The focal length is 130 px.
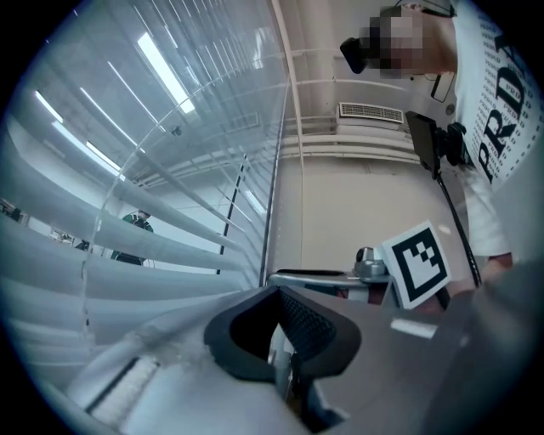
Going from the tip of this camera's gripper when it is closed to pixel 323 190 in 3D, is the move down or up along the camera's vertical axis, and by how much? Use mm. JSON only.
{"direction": "up", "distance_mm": 431}

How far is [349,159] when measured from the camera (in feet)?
6.015

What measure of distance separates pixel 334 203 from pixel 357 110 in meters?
1.210

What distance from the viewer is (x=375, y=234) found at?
52.52 inches

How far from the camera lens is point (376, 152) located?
138.8 cm

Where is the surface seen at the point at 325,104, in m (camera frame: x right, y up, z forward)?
(0.732, 1.639, 1.397)

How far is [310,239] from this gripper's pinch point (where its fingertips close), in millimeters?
1394

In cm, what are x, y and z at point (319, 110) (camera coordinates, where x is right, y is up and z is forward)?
(66.4, 159.3, 148.9)

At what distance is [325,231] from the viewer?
56.75 inches

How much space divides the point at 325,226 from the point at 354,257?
0.489 metres

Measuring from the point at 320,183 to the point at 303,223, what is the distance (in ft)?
2.120

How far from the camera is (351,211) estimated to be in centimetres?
148.8

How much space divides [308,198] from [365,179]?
973mm

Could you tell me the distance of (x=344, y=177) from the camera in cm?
170.1

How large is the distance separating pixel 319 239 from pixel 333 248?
7.74 inches

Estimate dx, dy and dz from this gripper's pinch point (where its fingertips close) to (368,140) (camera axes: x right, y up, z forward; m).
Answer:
(1.221, 1.069, 1.181)

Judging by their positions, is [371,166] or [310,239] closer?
[310,239]

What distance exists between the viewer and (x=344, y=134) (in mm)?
1371

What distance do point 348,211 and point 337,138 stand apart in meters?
0.938

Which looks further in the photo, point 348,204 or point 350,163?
point 350,163

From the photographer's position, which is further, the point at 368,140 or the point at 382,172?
the point at 382,172

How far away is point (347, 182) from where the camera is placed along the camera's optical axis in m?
1.659

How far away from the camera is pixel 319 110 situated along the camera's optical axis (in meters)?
1.500

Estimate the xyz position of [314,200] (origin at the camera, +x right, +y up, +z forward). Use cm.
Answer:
(52.2, 22.9, 160.9)
